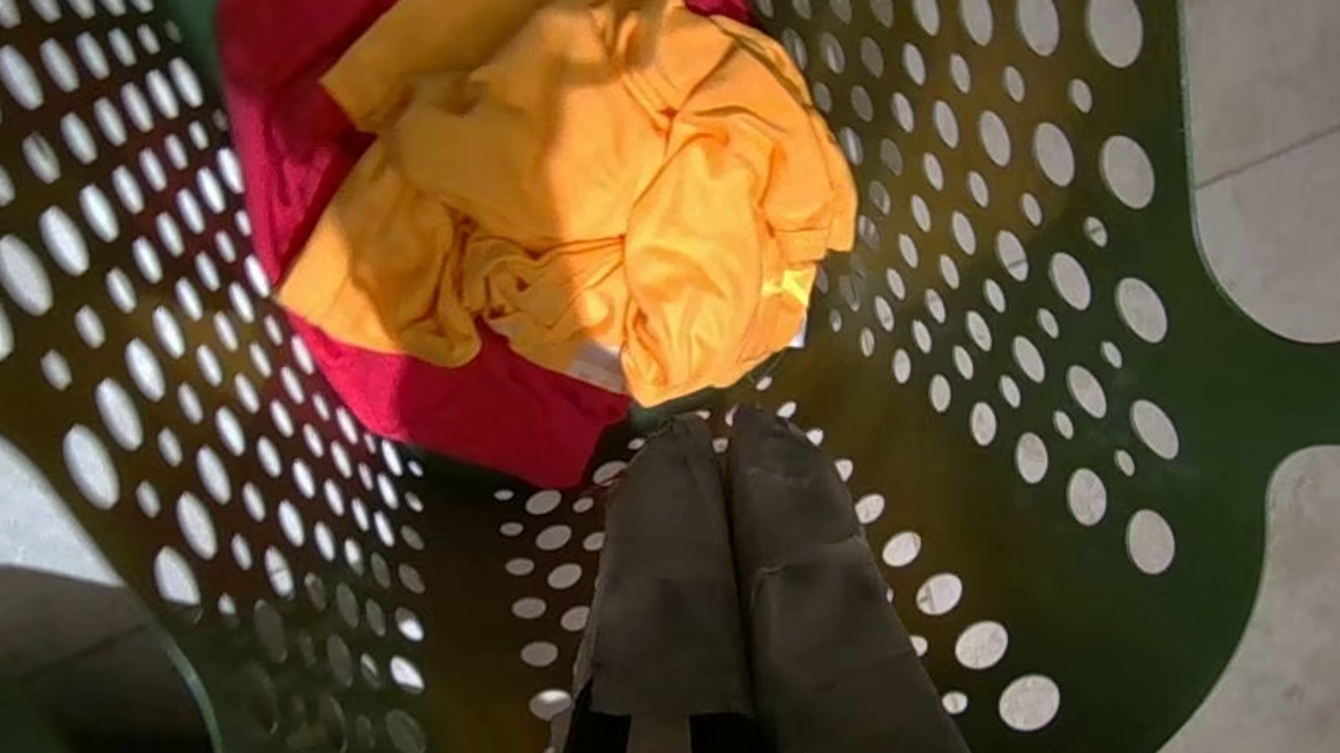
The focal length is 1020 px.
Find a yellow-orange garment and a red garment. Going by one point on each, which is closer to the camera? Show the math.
Yellow-orange garment: at (545, 193), depth ≈ 42.7 cm
Red garment: at (502, 415), depth ≈ 48.5 cm
Compare the depths: 42.7 < 48.5
Closer: yellow-orange garment
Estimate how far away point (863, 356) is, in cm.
49.3
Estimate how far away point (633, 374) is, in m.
0.468
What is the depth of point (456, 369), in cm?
46.8
